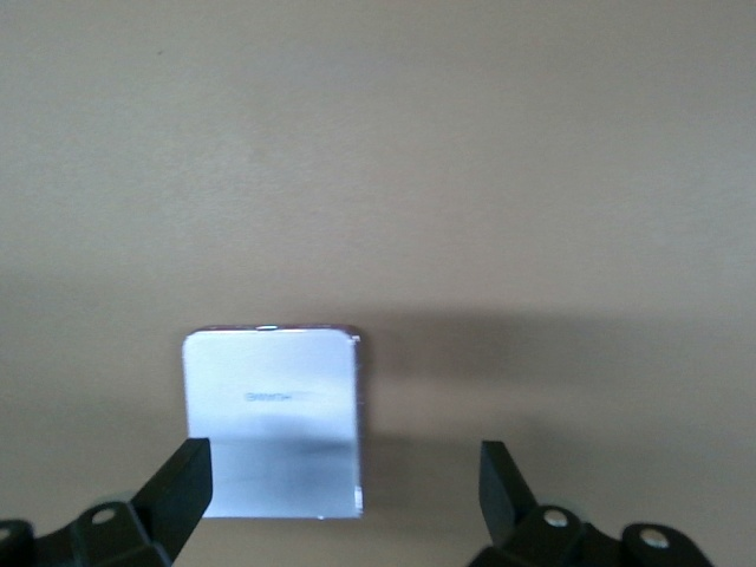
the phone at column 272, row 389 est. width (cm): 7.5
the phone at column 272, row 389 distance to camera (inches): 7.8
